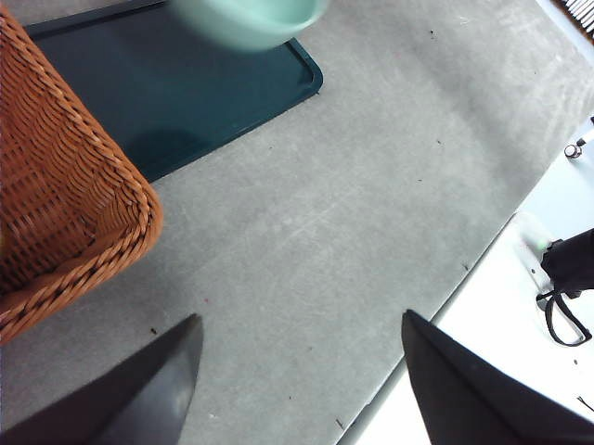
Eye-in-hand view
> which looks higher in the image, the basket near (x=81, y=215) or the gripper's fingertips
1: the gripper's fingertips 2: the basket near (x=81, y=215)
2
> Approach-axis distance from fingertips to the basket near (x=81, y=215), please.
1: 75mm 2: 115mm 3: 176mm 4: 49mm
3
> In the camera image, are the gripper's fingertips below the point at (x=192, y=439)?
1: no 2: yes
1
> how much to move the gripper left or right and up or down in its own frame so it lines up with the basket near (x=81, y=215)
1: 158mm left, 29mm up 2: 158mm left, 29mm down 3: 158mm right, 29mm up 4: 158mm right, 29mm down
2
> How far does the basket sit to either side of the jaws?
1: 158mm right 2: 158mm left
2
